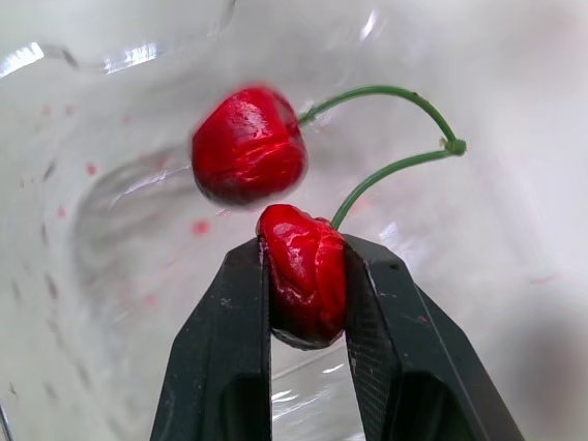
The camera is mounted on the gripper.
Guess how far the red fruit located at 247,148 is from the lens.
9.6cm
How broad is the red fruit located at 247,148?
2.8cm
